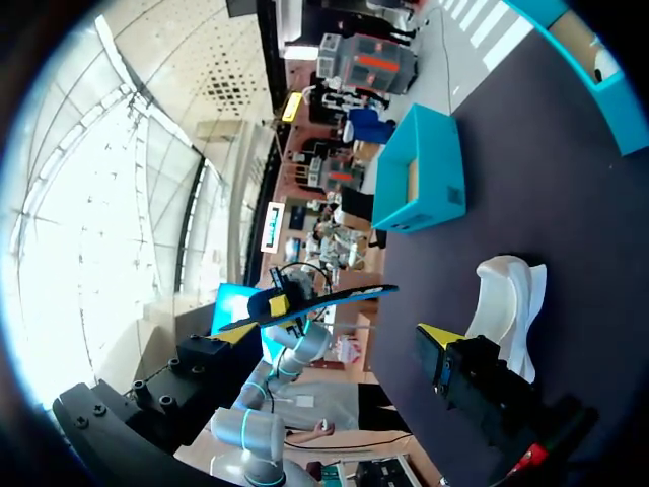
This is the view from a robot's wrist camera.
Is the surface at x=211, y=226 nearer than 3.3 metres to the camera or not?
No
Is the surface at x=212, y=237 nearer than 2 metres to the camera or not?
No
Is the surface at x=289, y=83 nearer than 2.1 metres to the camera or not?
No
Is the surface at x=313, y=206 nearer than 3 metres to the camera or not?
No
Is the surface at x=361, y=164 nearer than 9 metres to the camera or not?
Yes
